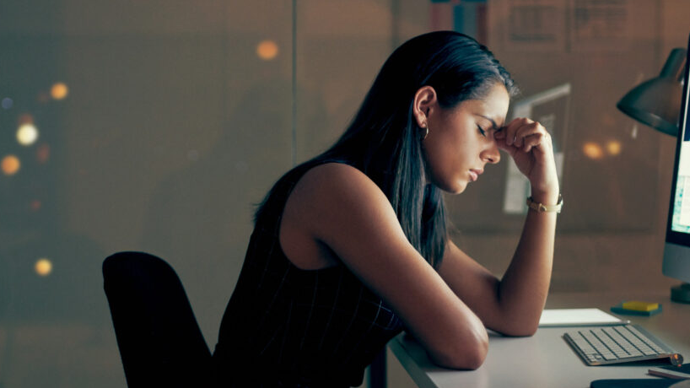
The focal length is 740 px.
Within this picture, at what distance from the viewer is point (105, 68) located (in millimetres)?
2291

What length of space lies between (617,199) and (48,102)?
1823 mm

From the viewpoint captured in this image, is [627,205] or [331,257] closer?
[331,257]

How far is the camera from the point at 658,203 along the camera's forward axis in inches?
93.9

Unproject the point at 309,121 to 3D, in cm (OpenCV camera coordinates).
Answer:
(-11, -22, 231)

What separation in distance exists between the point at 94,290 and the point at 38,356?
0.27m

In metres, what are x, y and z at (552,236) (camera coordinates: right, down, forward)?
(0.40, 0.08, 1.41)

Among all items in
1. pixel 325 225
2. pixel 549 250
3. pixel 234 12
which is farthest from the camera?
pixel 234 12

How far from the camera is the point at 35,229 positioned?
230cm

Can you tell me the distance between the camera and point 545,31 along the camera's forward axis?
235cm

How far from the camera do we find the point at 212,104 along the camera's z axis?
230 centimetres

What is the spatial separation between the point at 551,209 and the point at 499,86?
10.3 inches

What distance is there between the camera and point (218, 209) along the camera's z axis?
7.60 feet

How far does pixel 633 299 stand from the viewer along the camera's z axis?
5.56ft

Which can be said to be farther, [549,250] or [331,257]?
[549,250]

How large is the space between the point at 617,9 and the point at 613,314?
3.98 feet

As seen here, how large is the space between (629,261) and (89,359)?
1.77 m

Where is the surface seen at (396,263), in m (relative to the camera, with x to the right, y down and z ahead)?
(0.07, 0.10, 1.06)

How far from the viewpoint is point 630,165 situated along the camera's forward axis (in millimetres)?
2389

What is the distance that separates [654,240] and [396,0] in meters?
1.15

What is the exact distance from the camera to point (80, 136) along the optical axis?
230 cm

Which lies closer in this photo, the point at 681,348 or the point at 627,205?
the point at 681,348

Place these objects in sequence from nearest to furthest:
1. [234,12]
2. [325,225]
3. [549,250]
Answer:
[325,225] < [549,250] < [234,12]
